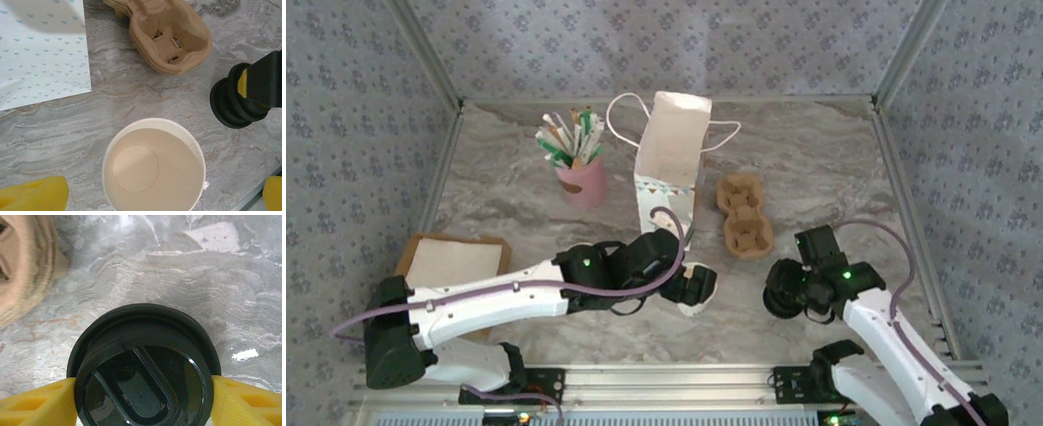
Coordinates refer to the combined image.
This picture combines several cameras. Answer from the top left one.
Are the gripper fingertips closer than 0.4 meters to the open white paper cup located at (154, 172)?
Yes

